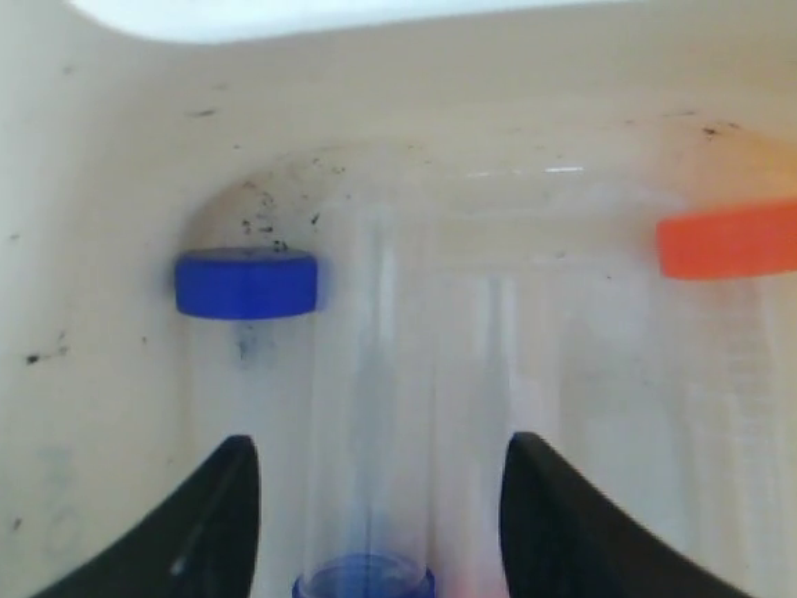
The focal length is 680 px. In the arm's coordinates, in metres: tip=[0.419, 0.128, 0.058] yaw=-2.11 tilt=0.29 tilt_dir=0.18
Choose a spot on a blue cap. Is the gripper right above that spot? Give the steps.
Blue cap: pixel (237, 283)
Spot straight below the gripper: (417, 403)
Offset right in the image ≈ -0.038 m
Offset up in the image ≈ 0.031 m
Image right, in the arm's axes = (cos(yaw), sin(yaw)) = (cos(-2.11), sin(-2.11)) = (-0.513, -0.858)
Image up, in the arm's axes = (-sin(yaw), cos(yaw)) = (0.858, -0.513)
Move = offset right × image right + offset up × image up = -0.038 × (-0.513, -0.858) + 0.031 × (0.858, -0.513) = (0.046, 0.017) m
New position = tip + move = (0.419, 0.128) + (0.046, 0.017) = (0.465, 0.145) m
Length of the move = √(0.046² + 0.017²) = 0.049 m
Lined up (within 0.02 m)? 0.049 ≥ 0.02, so no
